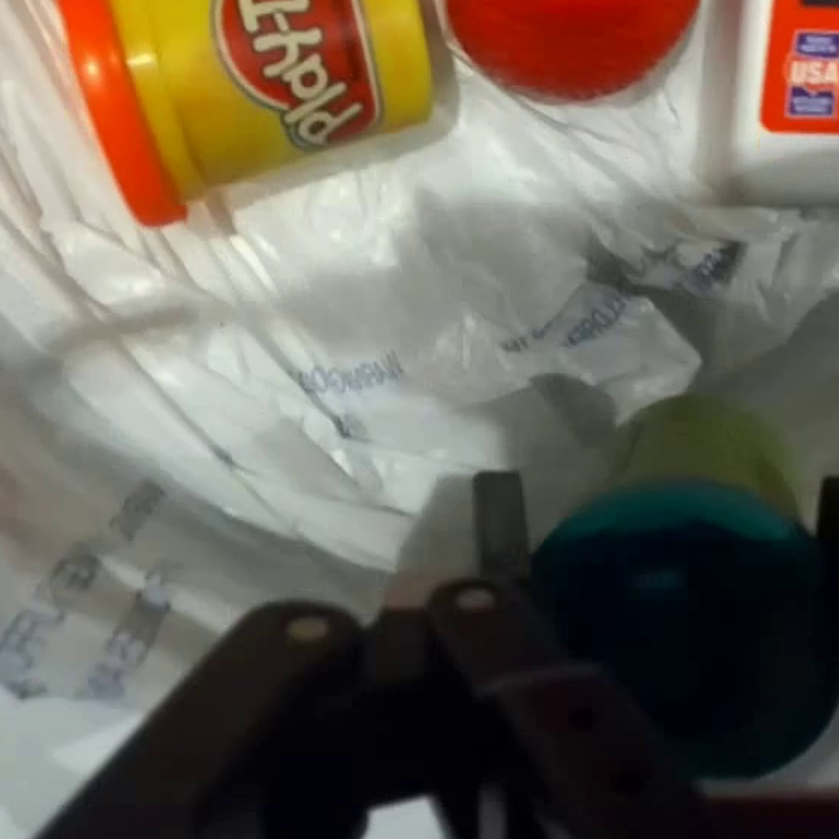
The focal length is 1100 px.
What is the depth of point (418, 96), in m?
0.190
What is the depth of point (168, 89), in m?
0.177
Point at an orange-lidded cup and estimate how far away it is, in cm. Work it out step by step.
Position in the image: (249, 42)
Opposite edges: (81, 88), (420, 5)
Span in pixels = √((420 − 81)² + (88 − 5)²) = 349 px
Actual span ≈ 5.6 cm
Distance = focal length × actual span / span in pixels = 1100 × 5.6 / 349 = 17.7 cm
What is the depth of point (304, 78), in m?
0.181
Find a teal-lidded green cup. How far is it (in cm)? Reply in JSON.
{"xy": [682, 589], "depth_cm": 14.9}
